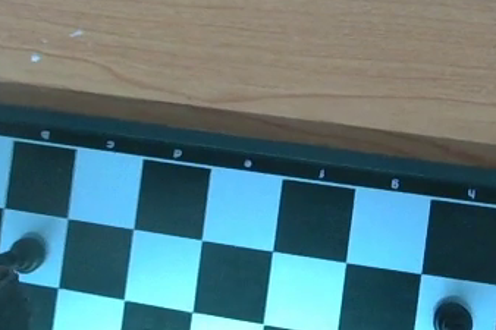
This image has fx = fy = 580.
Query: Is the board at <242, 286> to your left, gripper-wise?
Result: Yes
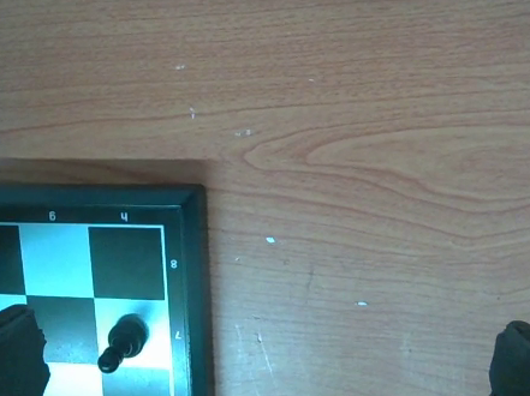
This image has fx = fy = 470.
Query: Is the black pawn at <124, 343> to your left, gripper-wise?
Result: Yes
